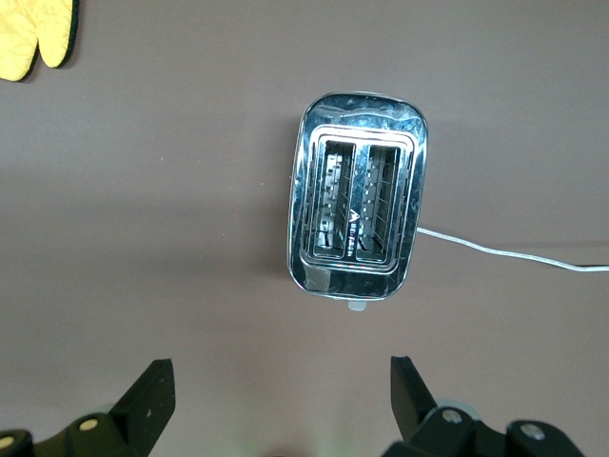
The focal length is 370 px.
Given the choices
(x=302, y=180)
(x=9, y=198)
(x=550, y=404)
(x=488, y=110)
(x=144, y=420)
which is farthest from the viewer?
(x=550, y=404)

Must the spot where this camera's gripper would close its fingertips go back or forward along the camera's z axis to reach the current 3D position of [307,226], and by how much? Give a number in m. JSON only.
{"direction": "forward", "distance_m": 0.283}

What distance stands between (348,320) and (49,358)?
1.845 feet

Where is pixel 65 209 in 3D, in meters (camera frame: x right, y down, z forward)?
(-0.418, -0.035, 0.631)

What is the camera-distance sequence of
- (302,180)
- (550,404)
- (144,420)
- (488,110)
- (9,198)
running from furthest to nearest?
(550,404) → (9,198) → (488,110) → (302,180) → (144,420)

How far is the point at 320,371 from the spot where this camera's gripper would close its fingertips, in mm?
551

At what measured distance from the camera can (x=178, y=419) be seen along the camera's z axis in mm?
699

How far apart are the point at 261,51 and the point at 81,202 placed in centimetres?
39.6

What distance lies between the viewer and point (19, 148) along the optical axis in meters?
0.616

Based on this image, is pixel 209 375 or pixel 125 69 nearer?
pixel 125 69

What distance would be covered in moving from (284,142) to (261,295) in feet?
0.880

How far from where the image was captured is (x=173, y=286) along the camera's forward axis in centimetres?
65.2

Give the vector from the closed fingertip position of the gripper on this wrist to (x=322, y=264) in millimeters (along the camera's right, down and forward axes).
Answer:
(30, -18, 289)

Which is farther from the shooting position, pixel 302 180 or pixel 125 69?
pixel 125 69

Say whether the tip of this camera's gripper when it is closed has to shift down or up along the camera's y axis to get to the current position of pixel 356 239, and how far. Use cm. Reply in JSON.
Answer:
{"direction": "up", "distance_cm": 4.8}

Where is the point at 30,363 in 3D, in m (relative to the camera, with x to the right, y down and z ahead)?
(-0.518, 0.250, 0.686)

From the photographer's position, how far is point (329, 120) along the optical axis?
0.422 m

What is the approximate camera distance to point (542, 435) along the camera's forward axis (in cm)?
9.2

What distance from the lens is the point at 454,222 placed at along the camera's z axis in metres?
0.621

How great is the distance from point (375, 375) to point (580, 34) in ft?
2.139

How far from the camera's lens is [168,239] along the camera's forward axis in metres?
0.637

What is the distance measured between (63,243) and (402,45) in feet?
2.174

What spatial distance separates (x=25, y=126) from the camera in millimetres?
610

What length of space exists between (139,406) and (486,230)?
0.621 m

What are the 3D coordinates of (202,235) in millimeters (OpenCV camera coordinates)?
(-180, 10, 635)

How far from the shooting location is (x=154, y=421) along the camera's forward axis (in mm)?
132
